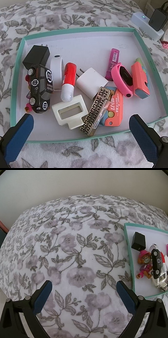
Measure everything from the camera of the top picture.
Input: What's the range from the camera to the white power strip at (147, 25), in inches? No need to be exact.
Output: 11in
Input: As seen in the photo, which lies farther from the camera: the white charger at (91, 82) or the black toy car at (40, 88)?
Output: the white charger
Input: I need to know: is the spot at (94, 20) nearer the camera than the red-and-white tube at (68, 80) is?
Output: no
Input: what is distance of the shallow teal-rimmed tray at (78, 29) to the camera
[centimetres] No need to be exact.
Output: 25cm
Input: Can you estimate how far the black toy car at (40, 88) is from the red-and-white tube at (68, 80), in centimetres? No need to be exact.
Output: 5cm
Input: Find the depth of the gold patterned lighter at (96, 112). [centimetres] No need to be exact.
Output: 17cm
